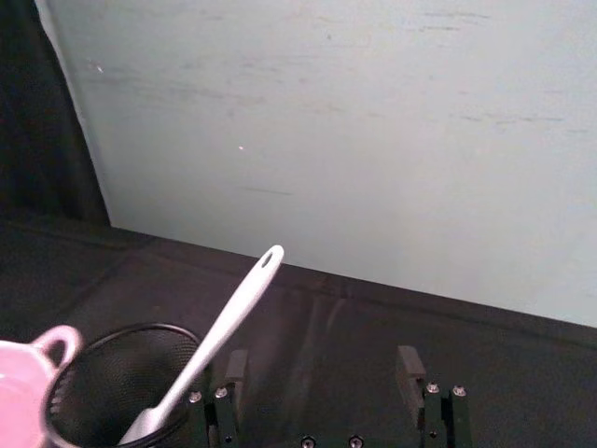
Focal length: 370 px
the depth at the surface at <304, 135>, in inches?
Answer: 27.9 in
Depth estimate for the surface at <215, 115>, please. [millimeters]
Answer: 746 mm
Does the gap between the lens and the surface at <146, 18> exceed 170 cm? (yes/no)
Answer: No
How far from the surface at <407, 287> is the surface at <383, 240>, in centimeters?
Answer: 12.7 cm
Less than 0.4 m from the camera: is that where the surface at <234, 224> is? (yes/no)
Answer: No
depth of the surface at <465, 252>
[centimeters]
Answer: 72.2 cm
